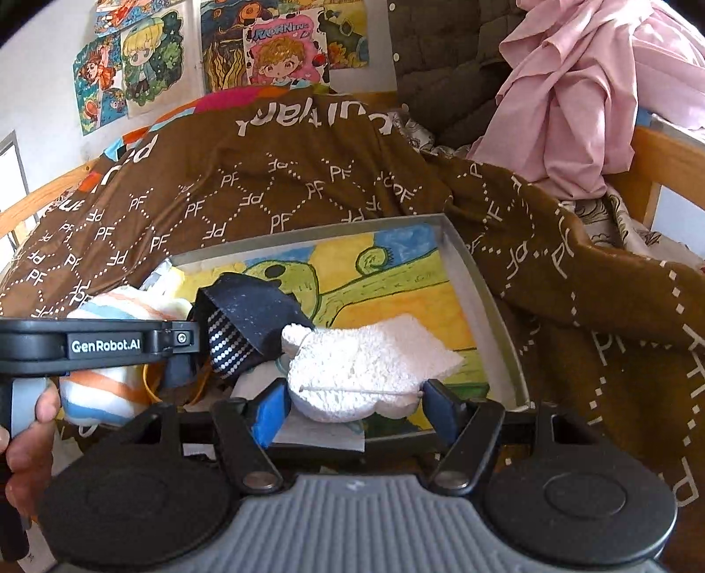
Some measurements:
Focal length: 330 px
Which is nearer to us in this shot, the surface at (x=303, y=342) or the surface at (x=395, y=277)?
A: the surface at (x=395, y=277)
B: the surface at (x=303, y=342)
B
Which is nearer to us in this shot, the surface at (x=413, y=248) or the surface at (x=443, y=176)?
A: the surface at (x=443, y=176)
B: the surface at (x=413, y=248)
B
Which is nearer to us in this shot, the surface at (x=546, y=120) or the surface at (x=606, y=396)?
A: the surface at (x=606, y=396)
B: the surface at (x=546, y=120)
A
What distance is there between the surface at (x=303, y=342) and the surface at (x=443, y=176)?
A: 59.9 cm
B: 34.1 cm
B
